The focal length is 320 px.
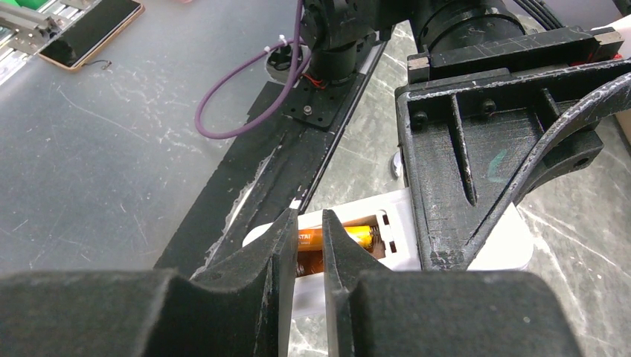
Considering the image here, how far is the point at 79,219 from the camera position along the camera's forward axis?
0.382 m

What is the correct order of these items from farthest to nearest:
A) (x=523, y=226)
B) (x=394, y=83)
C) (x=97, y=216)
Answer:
(x=394, y=83) > (x=97, y=216) > (x=523, y=226)

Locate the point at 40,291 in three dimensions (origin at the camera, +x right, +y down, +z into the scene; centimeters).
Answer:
(-2.9, 1.2, 3.3)

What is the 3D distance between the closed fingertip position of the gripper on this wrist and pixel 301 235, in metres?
0.009

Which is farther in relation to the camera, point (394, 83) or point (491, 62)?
point (394, 83)

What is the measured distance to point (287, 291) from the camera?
0.107 metres

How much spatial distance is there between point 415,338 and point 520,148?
5.29 inches

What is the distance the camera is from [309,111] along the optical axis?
0.434 metres

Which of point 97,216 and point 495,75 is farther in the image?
point 97,216

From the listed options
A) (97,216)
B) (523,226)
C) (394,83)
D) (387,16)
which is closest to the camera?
(523,226)

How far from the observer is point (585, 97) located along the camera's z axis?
128 mm

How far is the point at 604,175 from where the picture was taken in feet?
1.303

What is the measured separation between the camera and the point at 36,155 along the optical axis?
0.425m

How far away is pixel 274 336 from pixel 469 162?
0.106 meters

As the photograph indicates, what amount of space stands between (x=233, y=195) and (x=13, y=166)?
0.301 meters

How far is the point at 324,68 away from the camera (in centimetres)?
43.0

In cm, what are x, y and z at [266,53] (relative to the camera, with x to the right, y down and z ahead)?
(-8.4, -18.9, 49.5)

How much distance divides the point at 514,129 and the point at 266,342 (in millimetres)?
133

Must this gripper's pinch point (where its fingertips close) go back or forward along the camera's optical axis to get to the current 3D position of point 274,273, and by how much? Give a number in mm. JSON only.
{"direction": "back", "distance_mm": 67}

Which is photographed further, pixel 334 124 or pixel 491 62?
pixel 334 124

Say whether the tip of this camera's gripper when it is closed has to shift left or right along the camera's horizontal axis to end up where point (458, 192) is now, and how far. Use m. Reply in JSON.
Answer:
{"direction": "right", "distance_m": 0.063}

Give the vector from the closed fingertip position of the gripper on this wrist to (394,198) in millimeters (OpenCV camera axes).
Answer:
(40, -9, 1)

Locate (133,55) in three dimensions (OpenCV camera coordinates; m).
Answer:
(-0.297, -0.192, 0.506)

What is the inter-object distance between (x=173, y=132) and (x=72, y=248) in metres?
0.179

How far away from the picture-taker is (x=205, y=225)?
1.223ft

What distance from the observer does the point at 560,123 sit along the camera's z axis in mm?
127

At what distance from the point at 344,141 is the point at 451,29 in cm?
25.3
